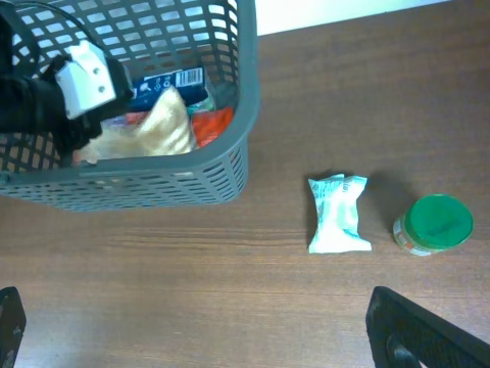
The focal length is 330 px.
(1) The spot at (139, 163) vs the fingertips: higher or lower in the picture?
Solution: higher
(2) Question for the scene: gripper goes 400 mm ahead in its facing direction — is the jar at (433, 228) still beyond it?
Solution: no
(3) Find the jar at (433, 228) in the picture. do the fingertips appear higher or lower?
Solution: lower
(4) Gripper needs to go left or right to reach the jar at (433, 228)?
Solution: right
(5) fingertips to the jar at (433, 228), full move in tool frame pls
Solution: right by 285 mm, then down by 145 mm, then forward by 271 mm
